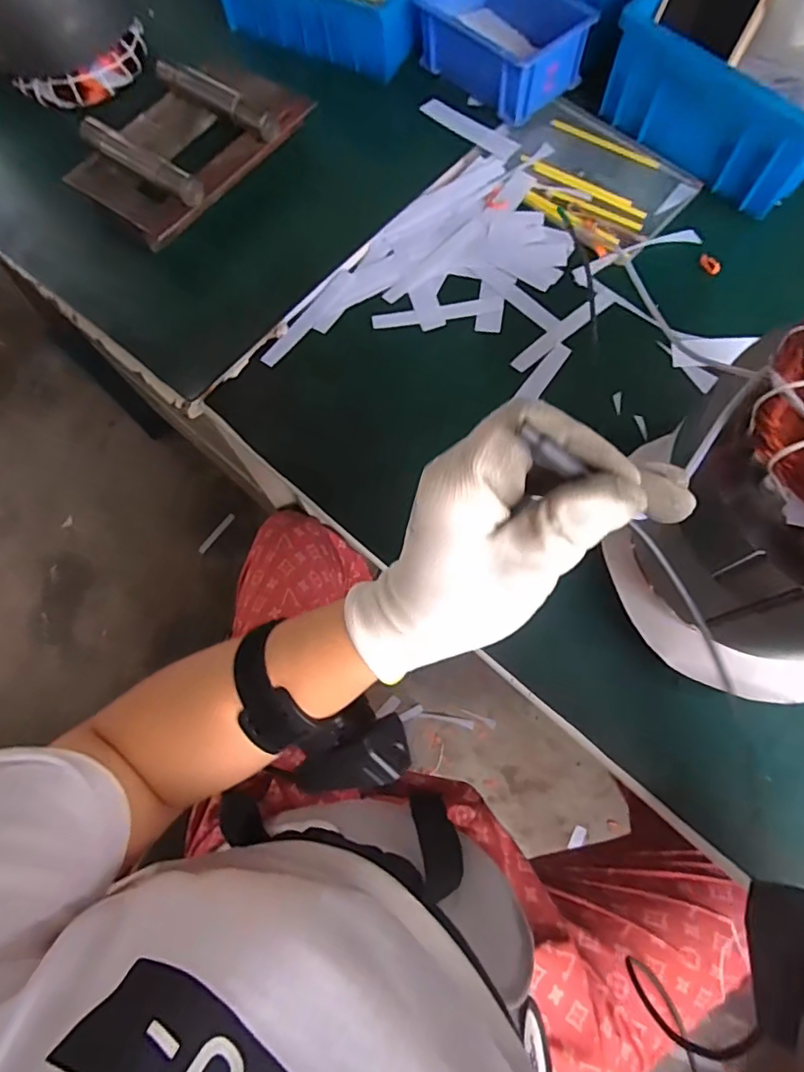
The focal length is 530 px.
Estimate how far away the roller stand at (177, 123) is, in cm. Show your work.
Edges: (64, 181), (314, 104)
Actual size ≈ 23.5 cm
Apparent size = √((314 - 64)² + (181 - 104)²) = 262 px
Depth = focal length · actual size / apparent size = 530 · 23.5 / 262 = 47.5 cm
